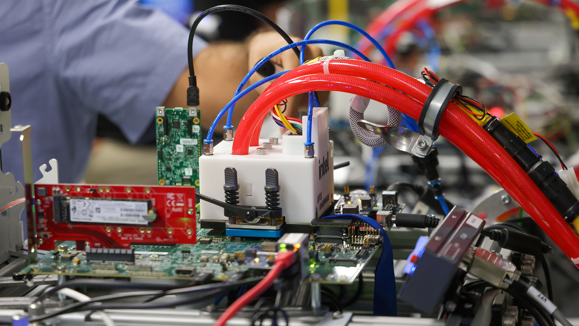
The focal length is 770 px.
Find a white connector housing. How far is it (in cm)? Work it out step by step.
Position in the image: (289, 168)
Opposite edges: (199, 186), (332, 164)
Size in the image = sqrt((332 - 199)^2 + (186 - 164)^2) = 135 px
Physical size: about 14.0 cm
Distance = focal length * physical size / size in the image = 770 * 14.0 / 135 = 79.9 cm
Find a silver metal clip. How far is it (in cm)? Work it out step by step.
Position in the image: (400, 138)
Opposite edges: (358, 121), (431, 149)
Size in the image = sqrt((431 - 358)^2 + (149 - 121)^2) = 78 px
Physical size: about 8.0 cm
Distance = focal length * physical size / size in the image = 770 * 8.0 / 78 = 79.0 cm
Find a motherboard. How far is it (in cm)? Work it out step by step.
Position in the image: (204, 260)
Opposite edges: (21, 272), (374, 251)
Size in the image = sqrt((374 - 21)^2 + (272 - 251)^2) = 354 px
Physical size: about 34.0 cm
Distance = focal length * physical size / size in the image = 770 * 34.0 / 354 = 74.0 cm
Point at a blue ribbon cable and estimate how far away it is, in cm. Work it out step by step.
Position in the image: (381, 271)
Opposite edges: (362, 215), (393, 315)
Size in the image = sqrt((393 - 362)^2 + (315 - 215)^2) = 105 px
Physical size: about 10.5 cm
Distance = focal length * physical size / size in the image = 770 * 10.5 / 105 = 77.0 cm
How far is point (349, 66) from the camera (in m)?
0.773
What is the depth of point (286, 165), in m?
0.785
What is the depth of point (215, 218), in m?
0.817
